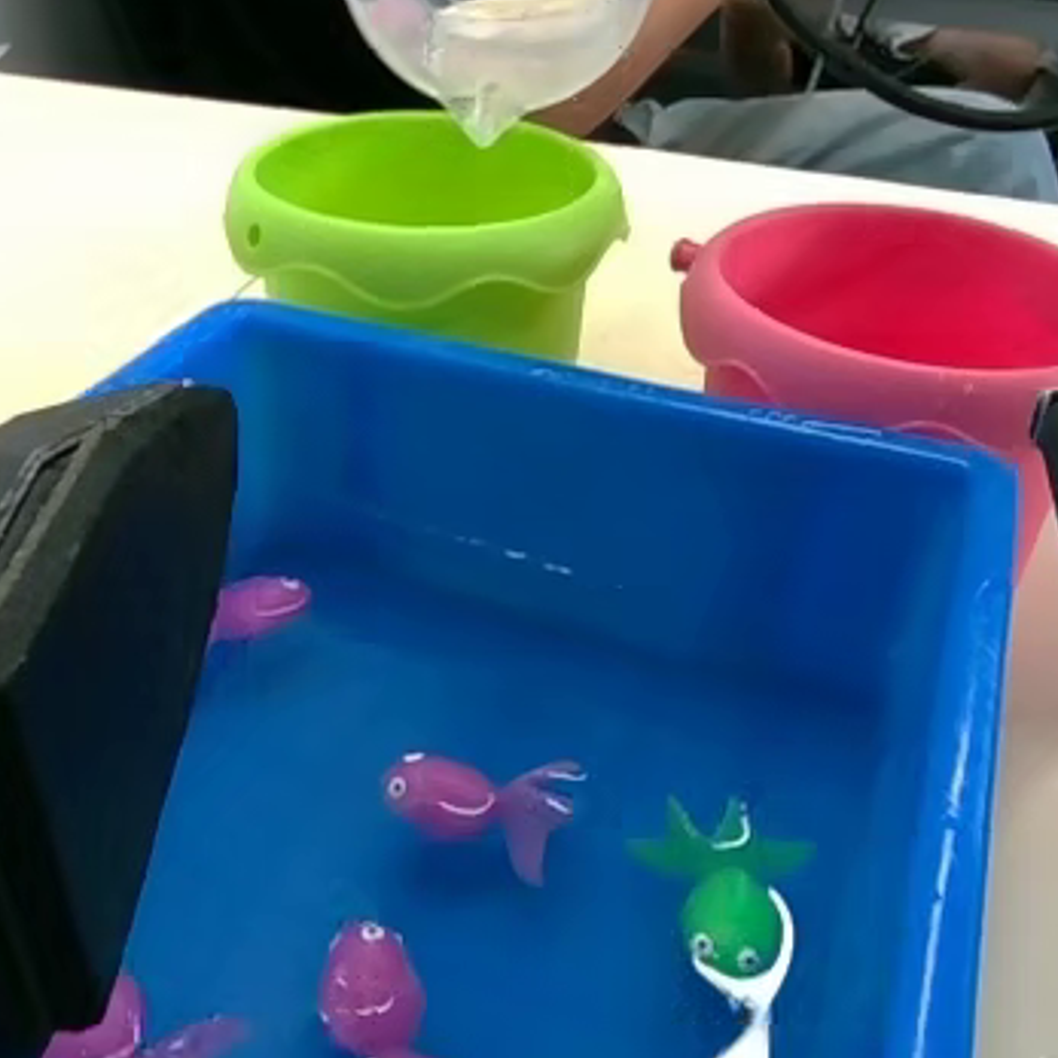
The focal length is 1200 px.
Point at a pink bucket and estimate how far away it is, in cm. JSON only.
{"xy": [922, 321], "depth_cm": 34.8}
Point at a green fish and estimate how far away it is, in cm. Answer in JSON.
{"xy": [733, 928], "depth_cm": 20.8}
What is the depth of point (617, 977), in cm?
20.9
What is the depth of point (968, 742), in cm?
18.2
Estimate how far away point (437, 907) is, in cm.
22.1
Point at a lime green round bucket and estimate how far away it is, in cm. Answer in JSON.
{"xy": [339, 230], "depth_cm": 31.0}
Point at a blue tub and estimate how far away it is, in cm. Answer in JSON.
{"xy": [699, 596], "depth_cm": 27.5}
